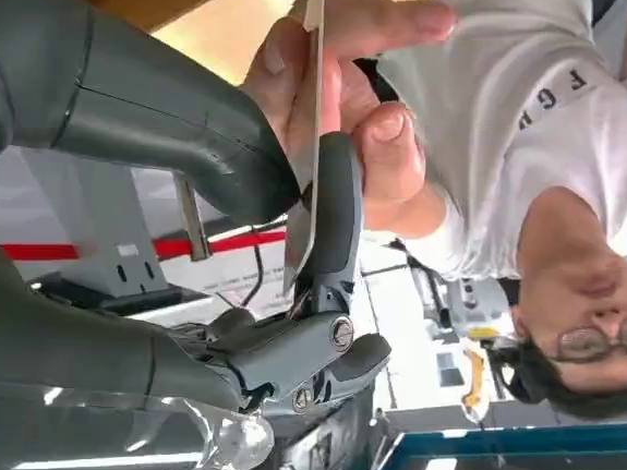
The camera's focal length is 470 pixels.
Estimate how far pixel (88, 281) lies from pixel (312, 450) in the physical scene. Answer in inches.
That's roughly 78.4 inches.
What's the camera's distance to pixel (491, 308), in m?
Roughly 1.733 metres from the viewpoint.
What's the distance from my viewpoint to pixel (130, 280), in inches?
The depth is 49.6 inches.
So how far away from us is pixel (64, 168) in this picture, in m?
Estimated at 1.239 metres.
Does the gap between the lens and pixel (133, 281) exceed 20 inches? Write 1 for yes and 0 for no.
1
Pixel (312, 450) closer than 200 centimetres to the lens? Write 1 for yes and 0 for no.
0
